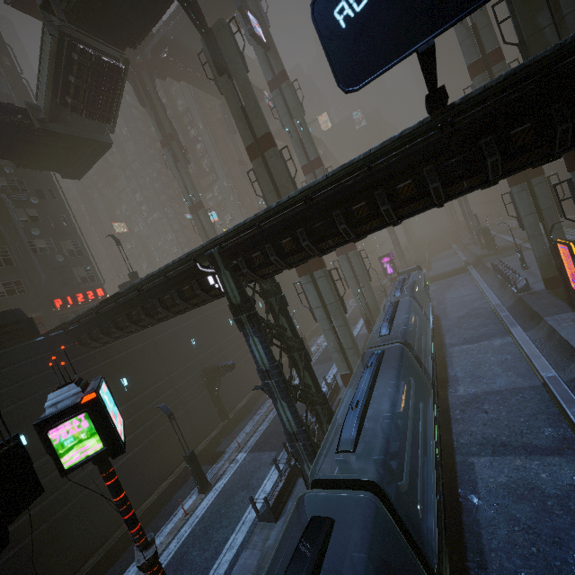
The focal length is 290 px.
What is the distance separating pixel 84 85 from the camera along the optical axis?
19453 millimetres

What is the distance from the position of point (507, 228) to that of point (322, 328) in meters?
58.8

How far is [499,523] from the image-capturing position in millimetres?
10219

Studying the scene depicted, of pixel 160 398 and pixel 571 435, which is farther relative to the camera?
pixel 160 398

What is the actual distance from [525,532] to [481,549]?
1577mm

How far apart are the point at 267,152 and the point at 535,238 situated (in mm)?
22353

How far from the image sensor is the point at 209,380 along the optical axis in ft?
79.6

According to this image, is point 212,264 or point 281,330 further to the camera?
point 281,330

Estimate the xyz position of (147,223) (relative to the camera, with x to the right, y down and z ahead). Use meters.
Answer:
(-33.01, -15.18, 67.94)

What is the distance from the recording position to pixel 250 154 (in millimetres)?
20547

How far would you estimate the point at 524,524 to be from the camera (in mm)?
9891

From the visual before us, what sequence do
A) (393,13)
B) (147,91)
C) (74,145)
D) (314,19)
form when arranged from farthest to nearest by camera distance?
(147,91)
(74,145)
(314,19)
(393,13)

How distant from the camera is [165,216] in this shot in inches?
2426

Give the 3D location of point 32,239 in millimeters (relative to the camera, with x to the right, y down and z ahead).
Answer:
(-23145, -4368, 26125)

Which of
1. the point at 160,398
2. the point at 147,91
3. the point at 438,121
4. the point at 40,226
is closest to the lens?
the point at 438,121

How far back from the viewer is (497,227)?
214 ft

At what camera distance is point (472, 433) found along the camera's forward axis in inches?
569

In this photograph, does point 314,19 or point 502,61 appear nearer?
point 314,19

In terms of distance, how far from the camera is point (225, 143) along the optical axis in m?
61.0

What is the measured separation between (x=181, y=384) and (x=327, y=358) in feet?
46.6

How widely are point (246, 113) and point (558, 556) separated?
2565 centimetres

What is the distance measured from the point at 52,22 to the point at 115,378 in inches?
889

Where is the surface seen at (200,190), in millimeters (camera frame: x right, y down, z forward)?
(-17896, -19936, 59344)
